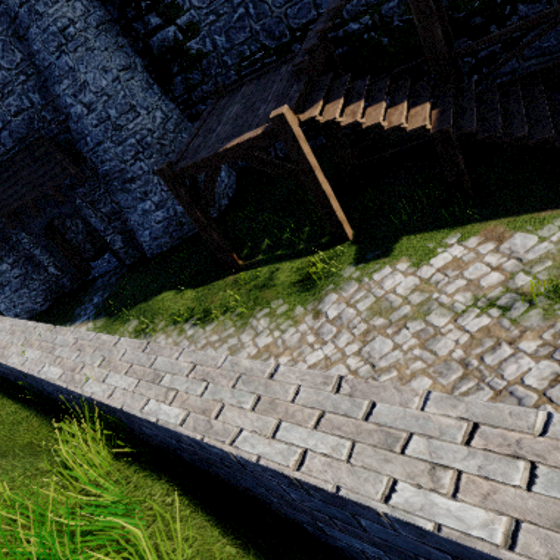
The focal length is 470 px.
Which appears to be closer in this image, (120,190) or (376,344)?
(376,344)

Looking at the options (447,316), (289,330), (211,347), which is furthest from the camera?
(211,347)

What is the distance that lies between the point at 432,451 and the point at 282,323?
26.8ft

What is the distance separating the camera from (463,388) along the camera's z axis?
6880 mm

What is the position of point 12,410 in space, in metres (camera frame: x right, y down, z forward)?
(-2.64, 1.29, 4.27)

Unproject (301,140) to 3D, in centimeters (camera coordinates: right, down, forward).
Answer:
(34, -260, 914)

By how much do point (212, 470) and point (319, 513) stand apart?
2.60 ft

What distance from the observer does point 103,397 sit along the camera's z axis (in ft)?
9.49

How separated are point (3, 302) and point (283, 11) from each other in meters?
14.7

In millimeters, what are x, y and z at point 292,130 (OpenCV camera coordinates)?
(171, -2745, 8949)

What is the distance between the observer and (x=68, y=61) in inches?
474

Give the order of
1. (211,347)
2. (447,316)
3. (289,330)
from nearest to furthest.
(447,316) → (289,330) → (211,347)

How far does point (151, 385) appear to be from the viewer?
9.04 ft

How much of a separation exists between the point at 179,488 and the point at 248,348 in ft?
23.3

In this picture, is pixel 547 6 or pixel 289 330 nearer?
pixel 289 330

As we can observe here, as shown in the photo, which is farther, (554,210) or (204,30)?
(204,30)

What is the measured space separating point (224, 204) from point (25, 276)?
29.4ft

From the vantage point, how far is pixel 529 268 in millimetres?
7854

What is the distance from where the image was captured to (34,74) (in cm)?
1270

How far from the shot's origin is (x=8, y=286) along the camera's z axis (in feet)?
56.9

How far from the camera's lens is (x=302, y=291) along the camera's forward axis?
10.3 metres

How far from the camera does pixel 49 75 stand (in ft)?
41.0

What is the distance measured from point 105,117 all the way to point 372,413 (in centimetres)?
1295
